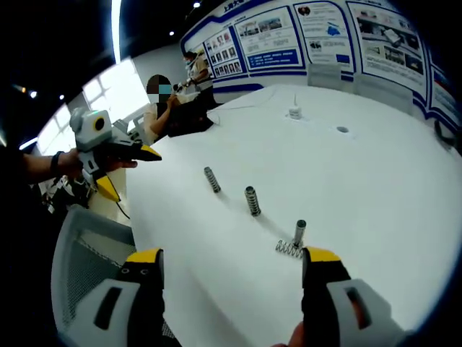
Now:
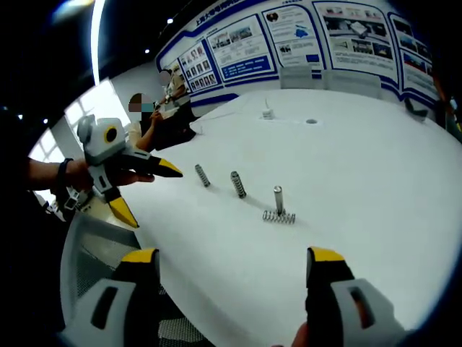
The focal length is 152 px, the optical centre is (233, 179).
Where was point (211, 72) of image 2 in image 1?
[237, 60]
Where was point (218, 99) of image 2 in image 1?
[242, 88]
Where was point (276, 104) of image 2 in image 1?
[304, 103]
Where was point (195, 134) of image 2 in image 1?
[213, 124]
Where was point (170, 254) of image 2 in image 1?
[165, 265]
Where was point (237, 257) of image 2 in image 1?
[238, 288]
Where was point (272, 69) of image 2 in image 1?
[300, 64]
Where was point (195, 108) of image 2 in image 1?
[217, 94]
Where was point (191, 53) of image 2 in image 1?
[217, 39]
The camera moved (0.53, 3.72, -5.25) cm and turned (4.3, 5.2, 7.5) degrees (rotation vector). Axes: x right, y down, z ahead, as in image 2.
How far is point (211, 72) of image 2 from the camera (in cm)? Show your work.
In image 1: (237, 60)
Lens distortion: too large to triangulate
Depth by eye ≈ 251.3 cm
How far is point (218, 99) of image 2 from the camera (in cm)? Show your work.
In image 1: (242, 88)
Lens distortion: too large to triangulate
Depth by eye ≈ 298.9 cm
